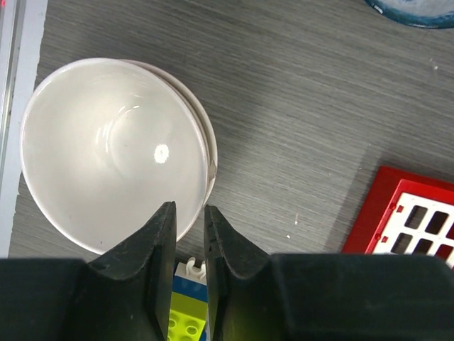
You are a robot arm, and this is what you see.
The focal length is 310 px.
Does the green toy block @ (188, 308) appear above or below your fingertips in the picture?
below
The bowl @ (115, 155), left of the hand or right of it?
left
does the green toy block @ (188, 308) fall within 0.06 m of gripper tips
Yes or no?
no
